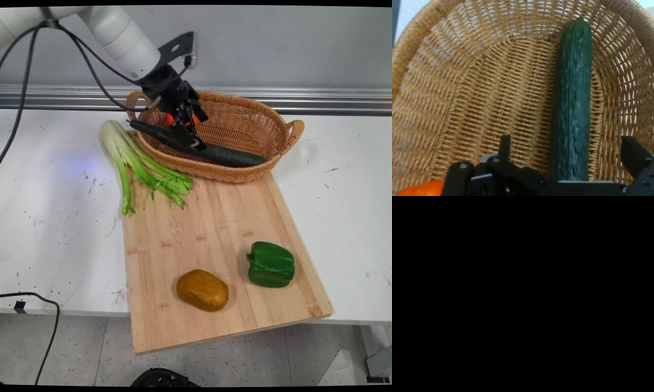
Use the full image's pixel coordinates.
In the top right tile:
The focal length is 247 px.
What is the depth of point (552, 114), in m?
0.252
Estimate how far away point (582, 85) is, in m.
0.248
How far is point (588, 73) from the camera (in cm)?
25.8
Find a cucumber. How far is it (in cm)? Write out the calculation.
Position in the image: (572, 90)
Opposite edges: (553, 99), (590, 100)
Size in the image = √((590 - 553)² + (100 - 99)²) = 37 px
True size ≈ 3.6 cm
Depth = focal length × true size / size in the image = 247 × 3.6 / 37 = 24.0 cm
